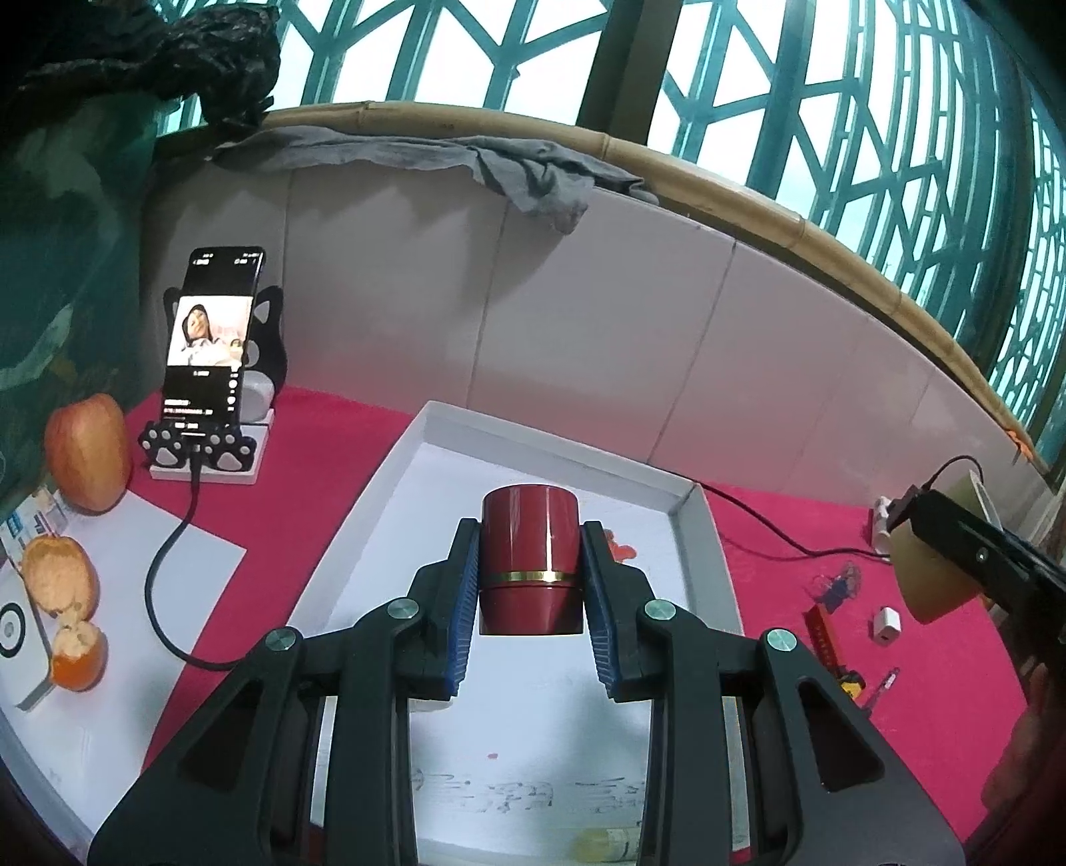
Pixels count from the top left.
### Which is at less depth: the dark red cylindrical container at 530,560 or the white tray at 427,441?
dark red cylindrical container

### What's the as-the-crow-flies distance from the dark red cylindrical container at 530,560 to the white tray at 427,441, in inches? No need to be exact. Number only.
11

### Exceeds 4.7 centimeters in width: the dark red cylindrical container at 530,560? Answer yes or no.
no

